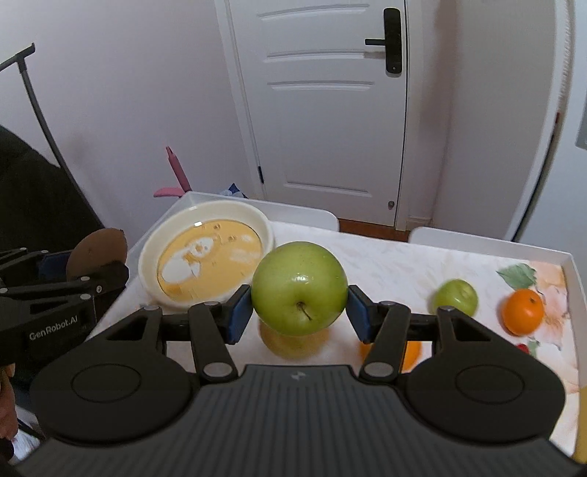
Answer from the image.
(1) If someone named the wrong side of the green apple located at 298,285 for the brown kiwi located at 102,247 from the camera's view, which side would the error say: right or left?
Solution: right
(2) Of the two ends of the x-interval covering the green apple located at 298,285 and the brown kiwi located at 102,247, which, left or right, is set by the green apple located at 298,285?
Solution: right
